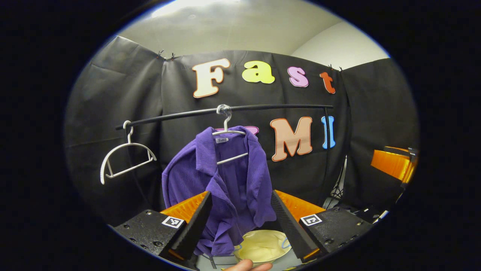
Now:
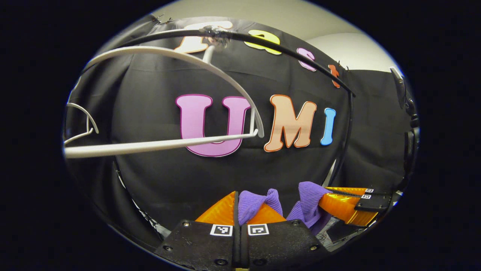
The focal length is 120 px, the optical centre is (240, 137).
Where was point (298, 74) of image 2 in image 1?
[292, 95]
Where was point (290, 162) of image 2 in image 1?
[298, 166]
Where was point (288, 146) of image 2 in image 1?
[291, 155]
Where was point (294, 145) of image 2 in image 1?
[297, 153]
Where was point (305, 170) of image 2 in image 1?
[314, 171]
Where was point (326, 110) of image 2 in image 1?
[322, 118]
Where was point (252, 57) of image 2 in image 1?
[252, 91]
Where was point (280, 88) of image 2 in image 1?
[277, 112]
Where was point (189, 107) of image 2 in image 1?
hidden
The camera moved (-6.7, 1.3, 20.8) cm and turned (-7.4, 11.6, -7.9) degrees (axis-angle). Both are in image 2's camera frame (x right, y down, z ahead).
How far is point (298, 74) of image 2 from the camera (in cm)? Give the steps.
In image 1: (292, 95)
Lens distortion: too large to triangulate
Depth ≈ 49.8 cm
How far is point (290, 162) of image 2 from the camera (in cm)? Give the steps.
In image 1: (298, 166)
Lens distortion: too large to triangulate
Depth ≈ 57.7 cm
